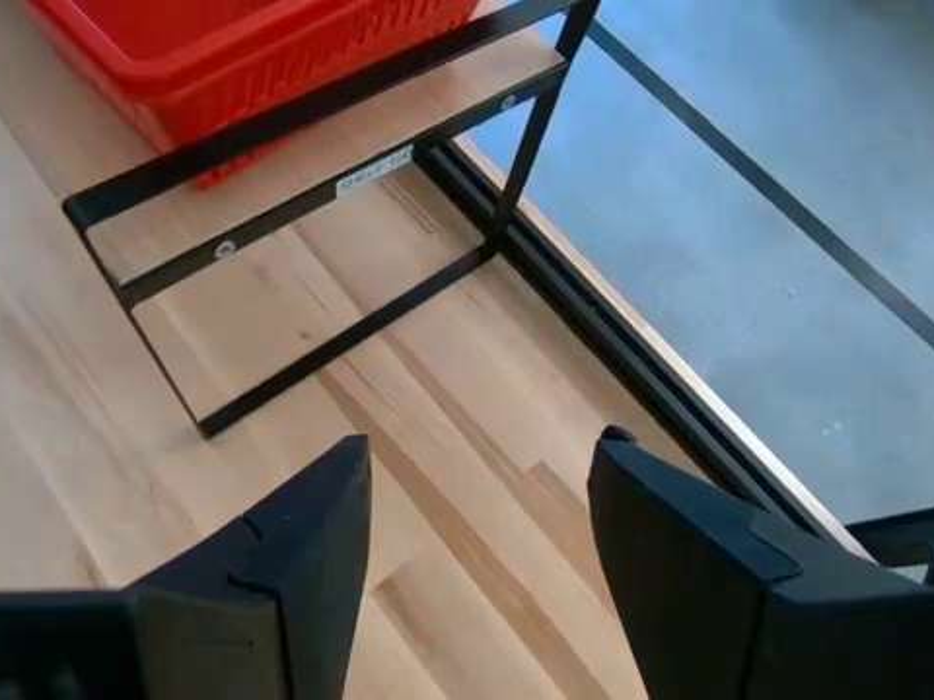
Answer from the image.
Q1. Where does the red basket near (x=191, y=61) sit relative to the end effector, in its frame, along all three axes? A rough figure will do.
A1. left: 3 inches, up: 3 inches, forward: 3 inches

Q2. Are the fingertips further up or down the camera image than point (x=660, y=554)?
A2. up

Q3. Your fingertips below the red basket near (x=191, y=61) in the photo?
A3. yes

